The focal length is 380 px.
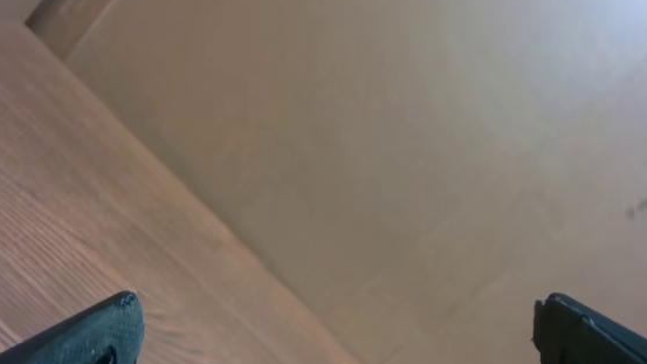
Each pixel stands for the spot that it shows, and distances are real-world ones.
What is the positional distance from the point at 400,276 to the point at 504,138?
0.294m

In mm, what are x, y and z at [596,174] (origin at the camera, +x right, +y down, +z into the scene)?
(444, -11, 599)

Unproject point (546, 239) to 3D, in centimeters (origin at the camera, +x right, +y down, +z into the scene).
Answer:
(37.9, 9.7, 62.8)

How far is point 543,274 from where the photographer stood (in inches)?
25.20

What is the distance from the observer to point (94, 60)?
696mm

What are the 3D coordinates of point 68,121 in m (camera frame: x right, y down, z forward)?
(-0.368, -0.088, 0.556)

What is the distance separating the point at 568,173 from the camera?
605 mm

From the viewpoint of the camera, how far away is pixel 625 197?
23.57 inches

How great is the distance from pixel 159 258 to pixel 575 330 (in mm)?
509

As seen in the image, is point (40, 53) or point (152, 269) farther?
point (40, 53)

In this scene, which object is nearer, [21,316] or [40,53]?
[21,316]

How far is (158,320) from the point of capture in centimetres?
43.2

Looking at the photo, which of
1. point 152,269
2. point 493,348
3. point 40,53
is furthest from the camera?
point 493,348

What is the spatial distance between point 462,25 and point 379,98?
172mm

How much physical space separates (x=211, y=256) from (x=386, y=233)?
0.293 meters

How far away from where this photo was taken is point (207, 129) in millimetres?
678

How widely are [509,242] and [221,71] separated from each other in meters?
0.575

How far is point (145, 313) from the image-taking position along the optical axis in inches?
3.46

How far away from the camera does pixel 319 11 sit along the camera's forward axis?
2.030 feet

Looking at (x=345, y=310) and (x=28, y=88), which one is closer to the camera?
(x=28, y=88)

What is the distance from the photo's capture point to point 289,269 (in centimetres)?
69.8

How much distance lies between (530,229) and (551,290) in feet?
0.390

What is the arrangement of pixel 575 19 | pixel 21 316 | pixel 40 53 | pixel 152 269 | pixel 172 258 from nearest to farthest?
pixel 21 316
pixel 152 269
pixel 172 258
pixel 575 19
pixel 40 53
